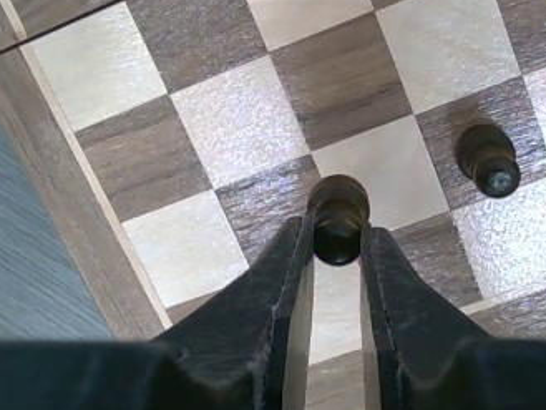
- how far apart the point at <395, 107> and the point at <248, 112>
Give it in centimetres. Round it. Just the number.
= 4
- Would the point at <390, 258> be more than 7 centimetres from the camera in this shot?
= yes
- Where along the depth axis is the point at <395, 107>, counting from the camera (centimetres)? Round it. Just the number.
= 17
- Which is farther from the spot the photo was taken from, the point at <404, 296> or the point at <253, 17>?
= point at <253, 17>
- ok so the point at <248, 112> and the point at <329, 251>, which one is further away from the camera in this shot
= point at <248, 112>
